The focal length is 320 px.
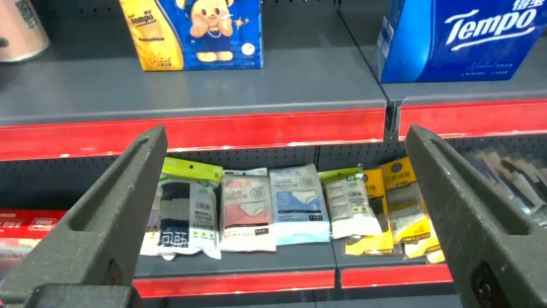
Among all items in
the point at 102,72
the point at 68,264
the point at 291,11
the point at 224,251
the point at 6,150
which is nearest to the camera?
the point at 68,264

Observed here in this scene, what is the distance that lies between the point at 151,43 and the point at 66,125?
0.14m

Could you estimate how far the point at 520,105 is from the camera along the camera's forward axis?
0.41 metres

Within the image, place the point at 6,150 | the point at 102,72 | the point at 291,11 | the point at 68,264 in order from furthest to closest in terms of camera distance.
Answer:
the point at 291,11
the point at 102,72
the point at 6,150
the point at 68,264

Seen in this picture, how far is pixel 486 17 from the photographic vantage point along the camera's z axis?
35.6 centimetres

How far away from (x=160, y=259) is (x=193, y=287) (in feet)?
0.31

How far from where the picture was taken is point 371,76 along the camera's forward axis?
42.9 centimetres

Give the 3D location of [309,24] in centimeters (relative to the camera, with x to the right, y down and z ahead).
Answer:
(6.2, -22.2, 54.3)

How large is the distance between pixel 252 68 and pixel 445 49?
23.9 centimetres

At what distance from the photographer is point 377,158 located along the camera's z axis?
862mm

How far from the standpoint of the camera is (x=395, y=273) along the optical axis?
751 millimetres

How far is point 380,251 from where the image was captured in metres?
0.76

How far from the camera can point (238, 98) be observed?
381 mm

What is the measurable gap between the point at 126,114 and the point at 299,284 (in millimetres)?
539

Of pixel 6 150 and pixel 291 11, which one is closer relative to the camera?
pixel 6 150

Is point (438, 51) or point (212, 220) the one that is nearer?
point (438, 51)

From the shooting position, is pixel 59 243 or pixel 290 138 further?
pixel 290 138

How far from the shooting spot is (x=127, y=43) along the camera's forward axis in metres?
0.49

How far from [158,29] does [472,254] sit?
0.40 m

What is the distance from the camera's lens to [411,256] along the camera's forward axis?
761 mm

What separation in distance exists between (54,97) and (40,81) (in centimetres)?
5.7

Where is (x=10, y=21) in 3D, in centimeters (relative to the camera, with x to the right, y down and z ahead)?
(-36.4, -18.4, 41.8)

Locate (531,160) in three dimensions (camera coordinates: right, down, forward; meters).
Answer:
(0.680, 0.017, 0.863)
